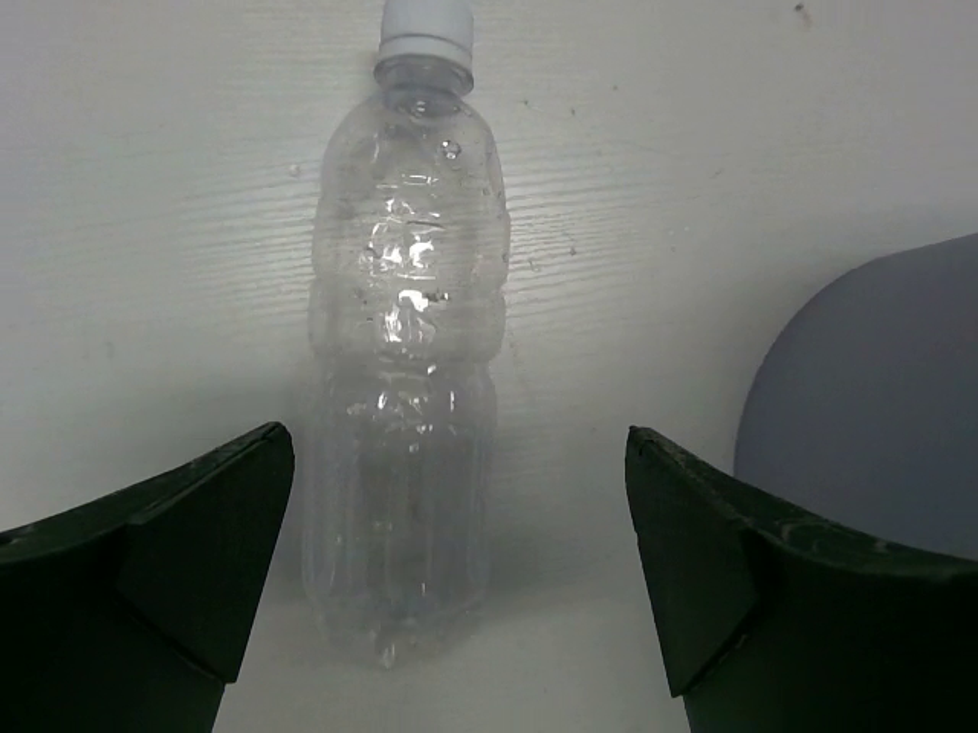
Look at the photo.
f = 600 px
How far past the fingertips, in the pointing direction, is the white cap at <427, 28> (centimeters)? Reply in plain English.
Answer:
Ignoring sideways offset, the white cap at <427, 28> is ahead of the fingertips along the approach axis by 11.5cm.
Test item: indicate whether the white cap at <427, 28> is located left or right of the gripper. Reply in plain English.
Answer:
To center on the white cap at <427, 28>, the arm must translate left.
